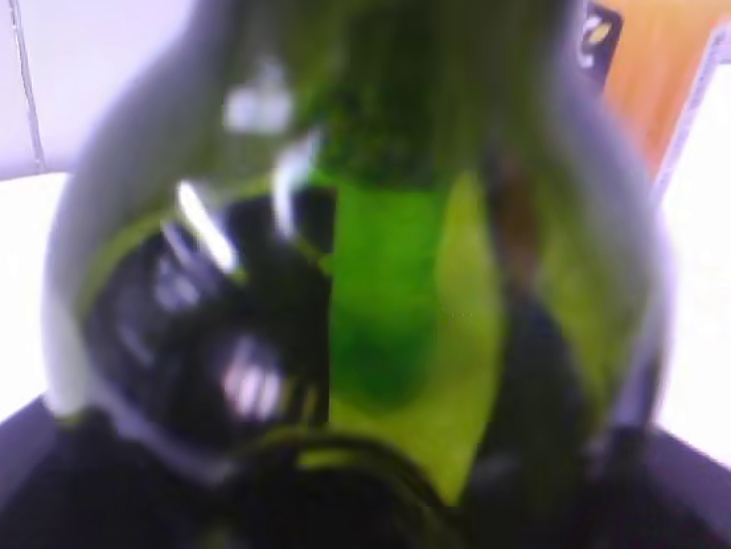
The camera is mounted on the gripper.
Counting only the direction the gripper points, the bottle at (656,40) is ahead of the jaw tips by 14.3 cm.
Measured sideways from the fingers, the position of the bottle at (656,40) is 12.1 cm right.
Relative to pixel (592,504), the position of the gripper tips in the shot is higher.
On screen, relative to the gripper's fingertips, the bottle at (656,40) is higher.
